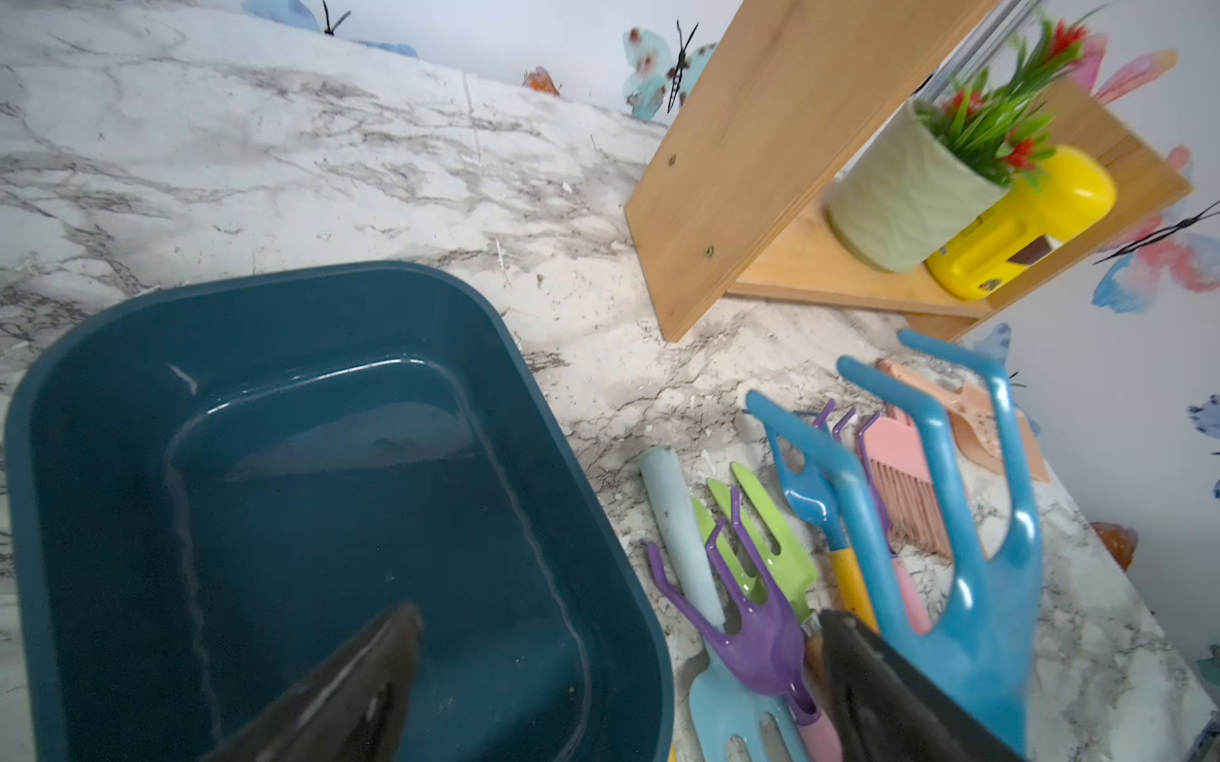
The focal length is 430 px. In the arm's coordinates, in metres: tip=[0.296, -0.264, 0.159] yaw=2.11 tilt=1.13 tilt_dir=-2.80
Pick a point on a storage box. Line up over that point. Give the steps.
Storage box: at (277, 310)
Spot straight below the gripper: (501, 677)
Offset right in the picture ≈ -0.130 m
Offset up in the picture ≈ 0.127 m
Picture right, in the arm's axes = (cos(yaw), sin(yaw)) = (cos(2.11), sin(2.11)) = (-0.513, 0.858)
Picture up, in the arm's axes = (-sin(yaw), cos(yaw)) = (-0.858, -0.513)
Move = offset right × picture right + offset up × picture up = -0.130 × (-0.513, 0.858) + 0.127 × (-0.858, -0.513) = (-0.042, -0.177) m
Target = tip + move = (0.296, -0.264) + (-0.042, -0.177) = (0.254, -0.441) m
Distance to move = √((-0.042)² + (-0.177)²) = 0.182 m
Already lined up (within 0.02 m)? 0.182 ≥ 0.02, so no
